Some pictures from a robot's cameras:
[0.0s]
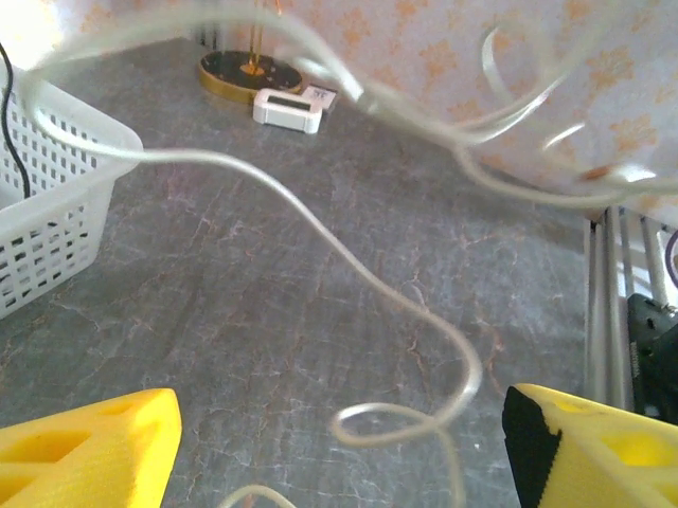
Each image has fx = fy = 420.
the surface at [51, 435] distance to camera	7 centimetres
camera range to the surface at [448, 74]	62 centimetres
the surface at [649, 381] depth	35 centimetres
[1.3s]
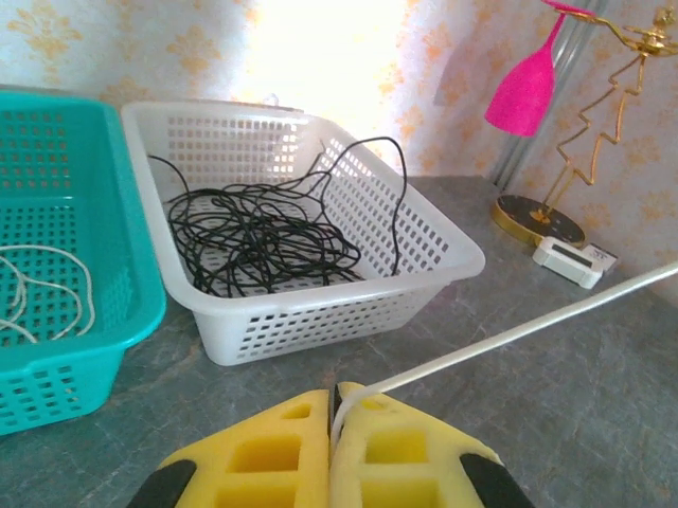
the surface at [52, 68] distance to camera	43 centimetres
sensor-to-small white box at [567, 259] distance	58 centimetres
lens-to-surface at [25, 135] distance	42 centimetres
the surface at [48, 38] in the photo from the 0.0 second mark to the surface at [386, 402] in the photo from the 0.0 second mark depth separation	24 centimetres
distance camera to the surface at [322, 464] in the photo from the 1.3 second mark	6 centimetres
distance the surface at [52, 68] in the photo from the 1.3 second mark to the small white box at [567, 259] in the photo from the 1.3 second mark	67 centimetres
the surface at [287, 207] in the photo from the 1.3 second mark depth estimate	54 centimetres
